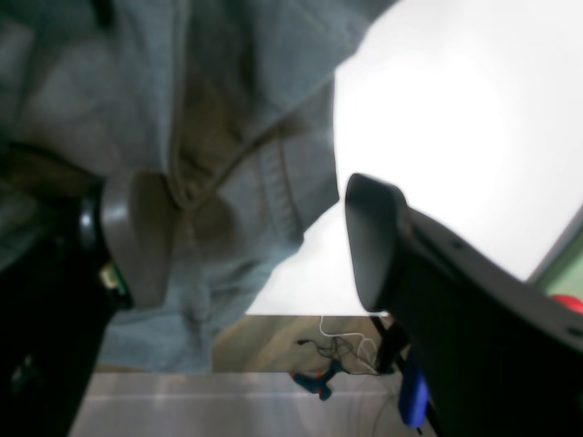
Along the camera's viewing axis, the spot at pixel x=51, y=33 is 7.5 cm out.
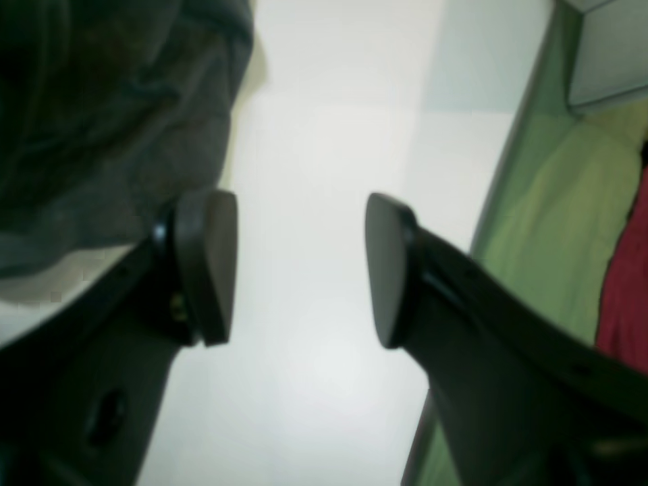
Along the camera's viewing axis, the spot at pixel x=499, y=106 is 36.2 cm out.
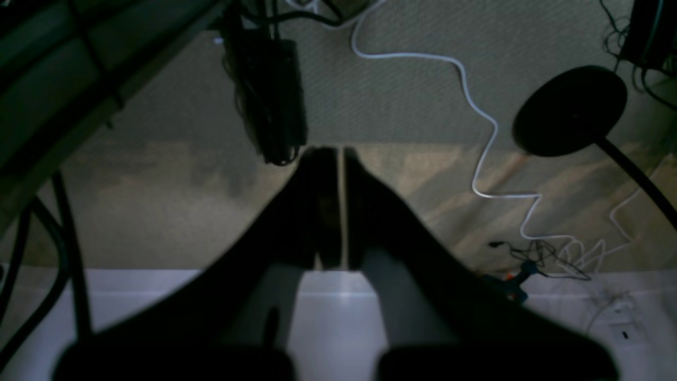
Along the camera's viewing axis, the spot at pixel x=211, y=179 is 80.3 cm out.
